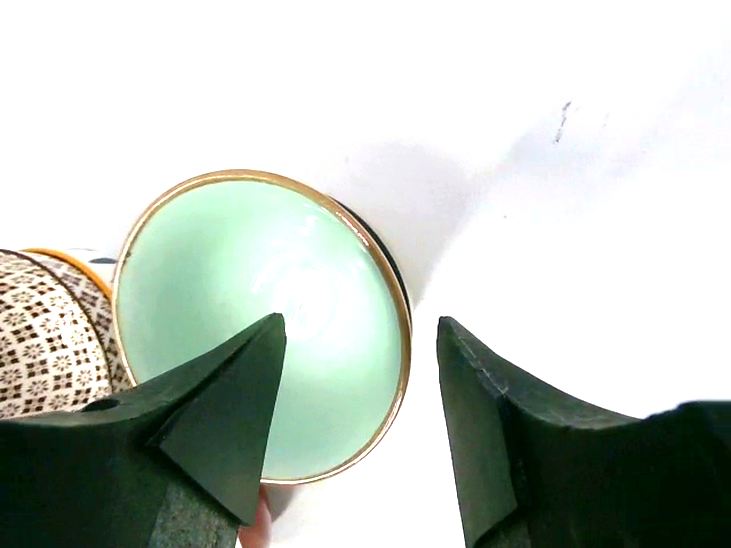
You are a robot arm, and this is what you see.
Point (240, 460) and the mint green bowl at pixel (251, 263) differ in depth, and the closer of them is point (240, 460).
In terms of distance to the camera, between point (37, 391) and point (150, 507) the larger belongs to point (37, 391).
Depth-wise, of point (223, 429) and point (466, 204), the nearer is point (223, 429).
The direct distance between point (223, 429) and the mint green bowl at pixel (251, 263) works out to 10.2 centimeters.
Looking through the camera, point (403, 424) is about 24.1 centimeters away.
